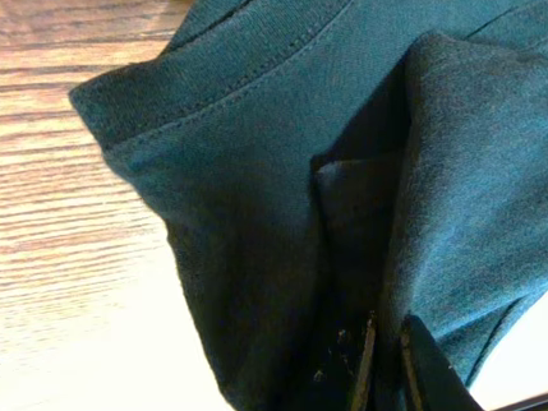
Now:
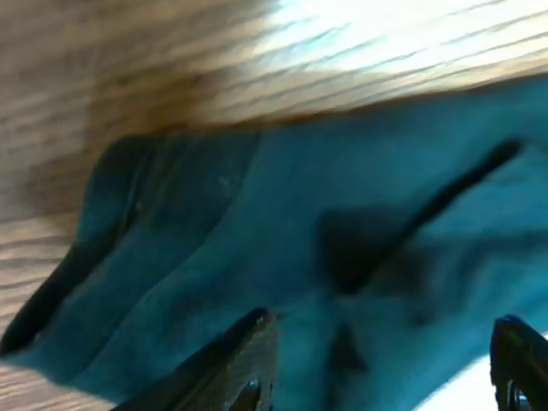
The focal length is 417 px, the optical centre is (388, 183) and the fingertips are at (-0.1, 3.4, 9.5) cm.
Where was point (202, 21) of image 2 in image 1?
out of view
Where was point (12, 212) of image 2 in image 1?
[114, 31]
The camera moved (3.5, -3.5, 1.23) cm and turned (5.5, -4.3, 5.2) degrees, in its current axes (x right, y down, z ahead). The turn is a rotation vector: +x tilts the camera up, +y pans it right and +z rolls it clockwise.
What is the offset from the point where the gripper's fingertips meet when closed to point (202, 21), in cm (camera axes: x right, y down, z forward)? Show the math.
Match in image 1: out of view, so can't triangulate
Estimated depth ≈ 11.1 cm
Right of the camera = (x - centre x) * depth / focal length = (202 - 388) * 11.1 / 417 = -5.0 cm
Down from the camera = (y - centre y) * depth / focal length = (21 - 183) * 11.1 / 417 = -4.3 cm
From the fingertips = (right, down, depth) - fingertips = (-5.0, -4.3, 11.1) - (-0.1, 3.4, 9.5) = (-4.9, -7.7, 1.6) cm
Between the fingers? no
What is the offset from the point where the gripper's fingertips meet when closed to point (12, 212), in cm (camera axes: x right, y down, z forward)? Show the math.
Match in image 1: (114, 31)
Lens distortion: small
With the camera's turn undone = (114, 31) rotated by (-5.5, 4.3, -5.2) degrees = (153, 103)
Parallax in x = 153 - 12 = 141 px
Pixels from centre = 153 - 388 = -235 px
Depth = (focal length * move right - pixels from centre * move ahead) / parallax = (417 * 3.5 - (-235) * 1.23) / 141 = (1459.5 - (-289.05)) / 141 = 1748.55 / 141 = 12.4 cm
Right of the camera ≈ -11.4 cm
Down from the camera ≈ 0.9 cm
From the fingertips = (right, down, depth) - fingertips = (-11.4, 0.9, 12.4) - (-0.1, 3.4, 9.5) = (-11.3, -2.5, 2.9) cm
Between the fingers? no
